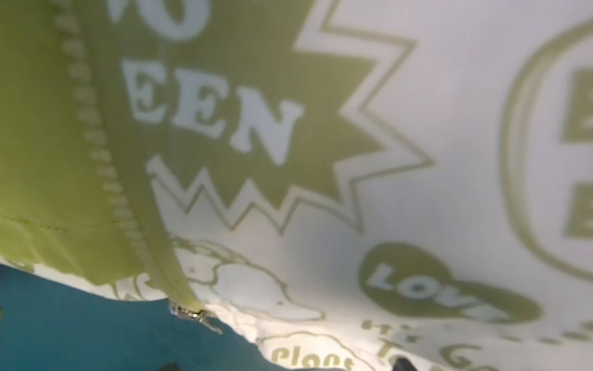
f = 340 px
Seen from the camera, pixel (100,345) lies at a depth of 184 mm.
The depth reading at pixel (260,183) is 74 mm.
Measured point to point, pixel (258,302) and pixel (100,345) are 144 mm apart.
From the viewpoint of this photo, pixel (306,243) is 81 mm away.
